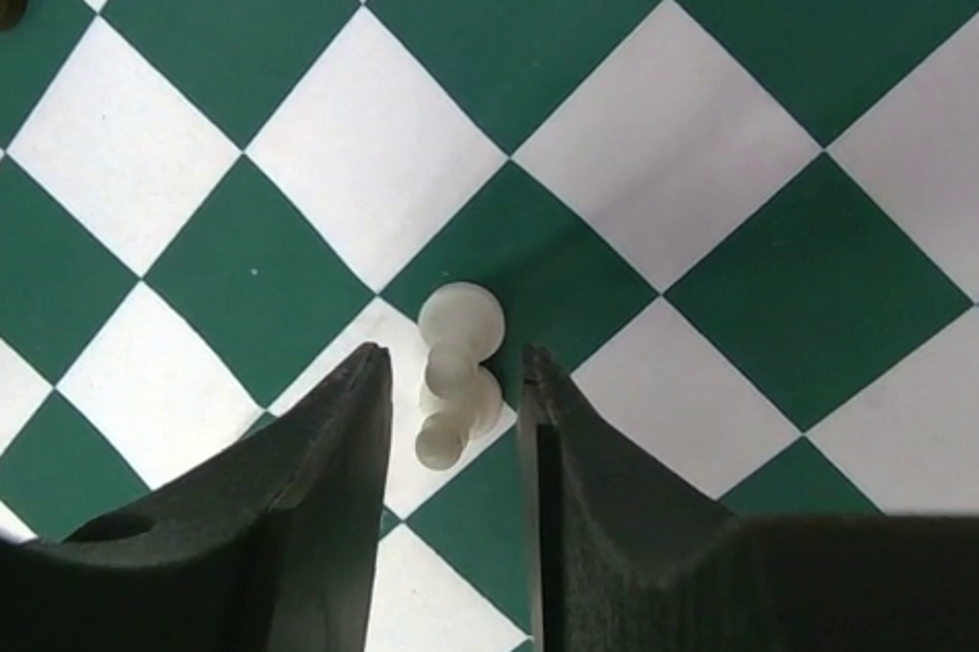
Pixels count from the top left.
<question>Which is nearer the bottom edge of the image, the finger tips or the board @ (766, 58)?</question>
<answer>the finger tips</answer>
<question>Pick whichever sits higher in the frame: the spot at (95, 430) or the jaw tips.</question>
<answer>the jaw tips</answer>
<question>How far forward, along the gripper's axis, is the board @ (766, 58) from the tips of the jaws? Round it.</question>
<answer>approximately 3 cm</answer>
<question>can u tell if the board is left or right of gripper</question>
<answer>right</answer>
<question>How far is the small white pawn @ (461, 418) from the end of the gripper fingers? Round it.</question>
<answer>approximately 2 cm</answer>
